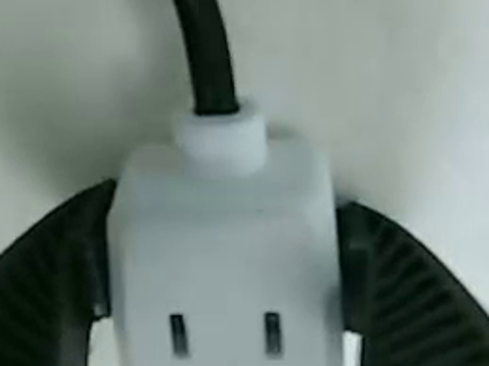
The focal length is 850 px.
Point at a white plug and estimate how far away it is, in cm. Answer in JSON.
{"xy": [223, 251], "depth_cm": 11.8}
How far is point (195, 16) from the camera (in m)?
0.119
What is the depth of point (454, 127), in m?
0.136
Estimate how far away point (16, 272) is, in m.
0.111
